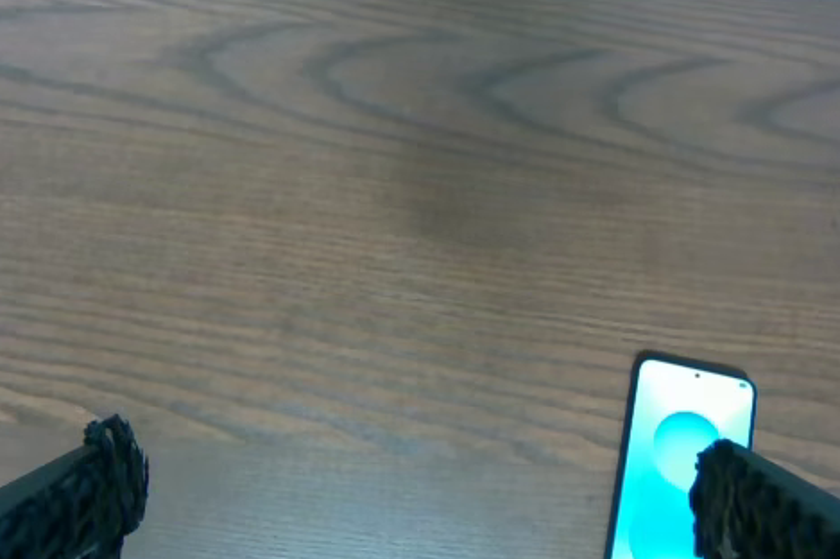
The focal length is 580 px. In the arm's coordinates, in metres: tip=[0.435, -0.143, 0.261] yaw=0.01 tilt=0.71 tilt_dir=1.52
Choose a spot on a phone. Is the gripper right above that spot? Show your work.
Phone: at (690, 395)
Spot straight below the gripper: (396, 435)
Error right in the picture ≈ 0.179 m
Error up in the picture ≈ 0.025 m
Picture right, in the arm's axes = (cos(yaw), sin(yaw)) = (cos(0.01), sin(0.01)) = (1.000, 0.010)
Picture up, in the arm's axes = (-sin(yaw), cos(yaw)) = (-0.010, 1.000)
Move = error right · picture right + error up · picture up = 0.179 · (1.000, 0.010) + 0.025 · (-0.010, 1.000) = (0.179, 0.027) m
New position = tip + move = (0.435, -0.143) + (0.179, 0.027) = (0.614, -0.116) m
Distance to move = √(0.179² + 0.027²) = 0.181 m
Lined up (within 0.02 m)? 0.181 ≥ 0.02, so no
